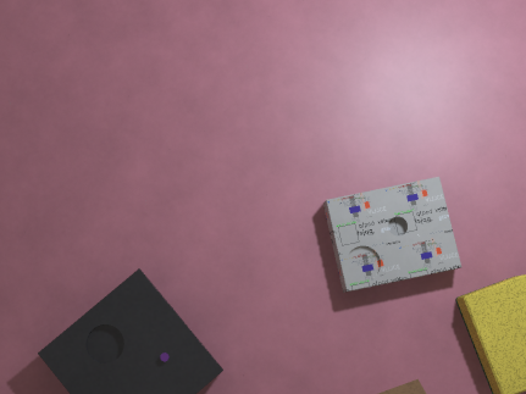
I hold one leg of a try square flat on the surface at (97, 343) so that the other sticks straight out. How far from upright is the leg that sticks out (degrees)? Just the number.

0

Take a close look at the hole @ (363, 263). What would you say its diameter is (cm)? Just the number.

3.7

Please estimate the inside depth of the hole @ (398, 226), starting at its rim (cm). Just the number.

1.1

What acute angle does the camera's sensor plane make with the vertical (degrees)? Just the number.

82

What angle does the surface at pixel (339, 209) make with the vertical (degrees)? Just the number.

90

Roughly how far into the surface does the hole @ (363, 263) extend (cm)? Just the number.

0.5

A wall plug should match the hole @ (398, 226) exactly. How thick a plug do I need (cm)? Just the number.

2.1

